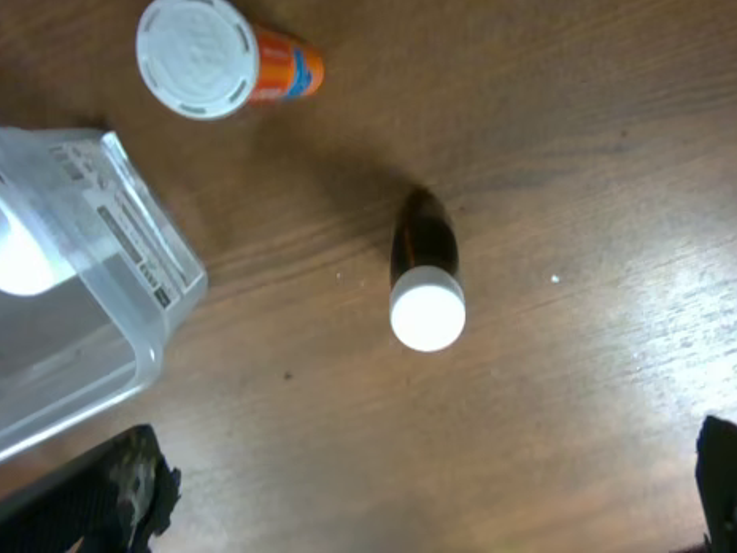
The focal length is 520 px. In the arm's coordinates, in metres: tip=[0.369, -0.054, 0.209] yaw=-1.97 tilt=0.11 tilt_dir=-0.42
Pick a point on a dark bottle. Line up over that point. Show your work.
Dark bottle: pixel (426, 293)
Spot straight below the gripper: (410, 252)
Error right in the picture ≈ 0.006 m
Error up in the picture ≈ -0.008 m
Picture right, in the arm's axes = (cos(yaw), sin(yaw)) = (cos(-1.97), sin(-1.97)) = (-0.389, -0.921)
Picture up, in the arm's axes = (-sin(yaw), cos(yaw)) = (0.921, -0.389)
Move = error right × picture right + error up × picture up = 0.006 × (-0.389, -0.921) + (-0.008) × (0.921, -0.389) = (-0.010, -0.002) m
Target = tip + move = (0.369, -0.054) + (-0.010, -0.002) = (0.359, -0.056) m
Distance to move = √((-0.010)² + (-0.002)²) = 0.010 m
Lined up to begin with (within 0.02 m)? 0.010 < 0.02, so yes
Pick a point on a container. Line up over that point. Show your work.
Container: pixel (56, 275)
Spot straight below the gripper: (410, 252)
Error right in the picture ≈ -0.148 m
Error up in the picture ≈ -0.009 m
Picture right, in the arm's axes = (cos(yaw), sin(yaw)) = (cos(-1.97), sin(-1.97)) = (-0.389, -0.921)
Picture up, in the arm's axes = (-sin(yaw), cos(yaw)) = (0.921, -0.389)
Move = error right × picture right + error up × picture up = -0.148 × (-0.389, -0.921) + (-0.009) × (0.921, -0.389) = (0.049, 0.140) m
Target = tip + move = (0.369, -0.054) + (0.049, 0.140) = (0.418, 0.086) m
Distance to move = √(0.049² + 0.140²) = 0.148 m
Lined up to begin with (within 0.02 m)? 0.148 ≥ 0.02, so no
